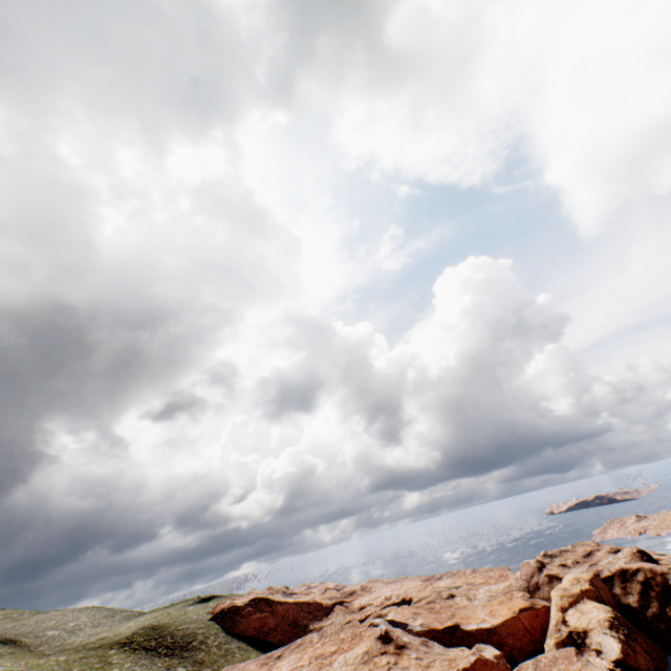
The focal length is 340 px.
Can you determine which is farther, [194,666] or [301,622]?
[301,622]

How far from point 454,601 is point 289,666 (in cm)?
3308

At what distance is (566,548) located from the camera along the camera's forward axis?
79312 mm

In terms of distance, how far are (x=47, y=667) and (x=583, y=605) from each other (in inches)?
3362

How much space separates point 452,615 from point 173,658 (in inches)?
1920

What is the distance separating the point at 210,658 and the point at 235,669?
774cm

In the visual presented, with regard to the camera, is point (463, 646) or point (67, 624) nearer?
point (463, 646)

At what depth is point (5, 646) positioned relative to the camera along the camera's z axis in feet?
220

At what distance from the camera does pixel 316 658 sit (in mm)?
52000

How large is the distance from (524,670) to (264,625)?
49312mm

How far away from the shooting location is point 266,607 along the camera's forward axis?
232 ft

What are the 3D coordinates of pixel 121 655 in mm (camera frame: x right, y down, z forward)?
(-36866, 55074, 57688)

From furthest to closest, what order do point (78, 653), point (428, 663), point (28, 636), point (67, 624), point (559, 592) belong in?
point (67, 624)
point (28, 636)
point (78, 653)
point (559, 592)
point (428, 663)

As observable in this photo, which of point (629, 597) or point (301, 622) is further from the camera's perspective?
point (301, 622)

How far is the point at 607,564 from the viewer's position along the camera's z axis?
202 ft

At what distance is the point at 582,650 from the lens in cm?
4544

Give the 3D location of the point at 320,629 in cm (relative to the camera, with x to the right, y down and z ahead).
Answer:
(-308, 5966, 6806)

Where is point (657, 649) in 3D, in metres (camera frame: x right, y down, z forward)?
(46.97, 45.74, 48.88)

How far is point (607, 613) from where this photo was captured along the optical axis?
158 feet

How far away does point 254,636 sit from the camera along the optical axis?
66.9m

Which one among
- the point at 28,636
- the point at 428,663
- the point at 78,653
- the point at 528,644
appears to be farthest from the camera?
the point at 28,636

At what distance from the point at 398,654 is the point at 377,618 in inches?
600

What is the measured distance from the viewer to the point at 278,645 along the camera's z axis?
6544 cm
